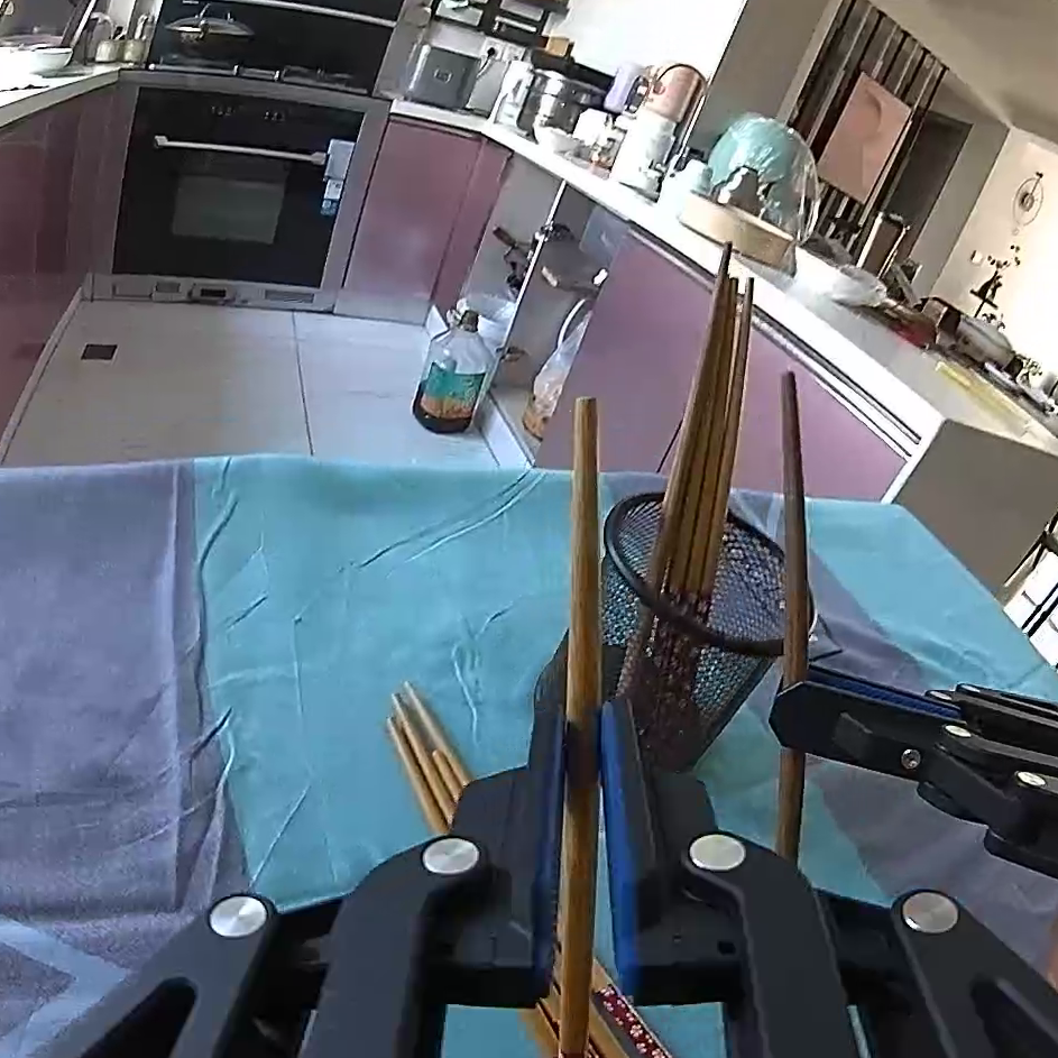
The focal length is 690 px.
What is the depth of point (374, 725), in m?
0.242
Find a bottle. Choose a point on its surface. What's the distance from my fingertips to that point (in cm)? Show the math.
Where the fingertips would meet: pixel (572, 721), depth ≈ 13.1 cm
Bottle: pixel (456, 374), depth ≈ 176.4 cm
Forward = object depth − fingertip depth = 176.4 − 13.1 = 163.3 cm
Right of the fingertips ≈ -30.9 cm
Down from the fingertips ≈ -47.6 cm
Straight-line distance = √(forward² + right² + down²) = √(163.3² + (-30.9)² + (-47.6)²) = 172.9 cm
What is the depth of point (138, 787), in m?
0.182
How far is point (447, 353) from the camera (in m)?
1.734
